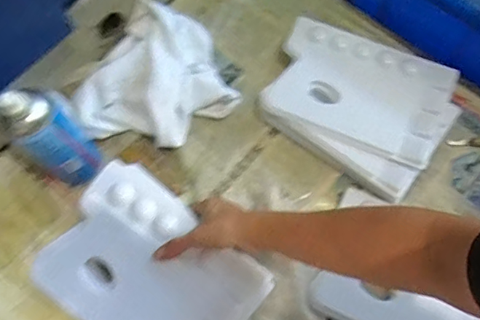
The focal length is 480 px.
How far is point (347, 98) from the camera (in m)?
0.66
